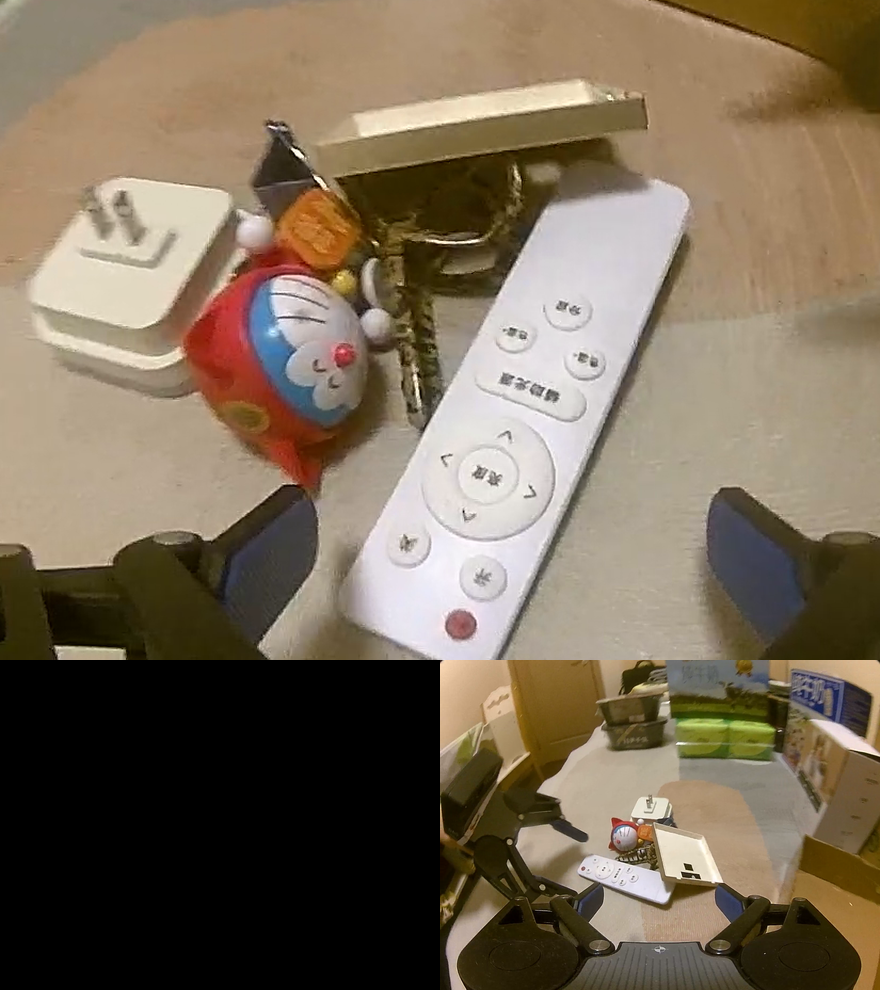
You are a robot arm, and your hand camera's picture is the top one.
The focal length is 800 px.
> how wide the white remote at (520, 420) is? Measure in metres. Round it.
0.04 m.
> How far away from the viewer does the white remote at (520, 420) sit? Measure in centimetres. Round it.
19 cm.
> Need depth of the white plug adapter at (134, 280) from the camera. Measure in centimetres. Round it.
21 cm.
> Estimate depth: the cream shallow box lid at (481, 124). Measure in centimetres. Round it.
20 cm.
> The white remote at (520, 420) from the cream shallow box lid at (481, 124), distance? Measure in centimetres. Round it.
8 cm.
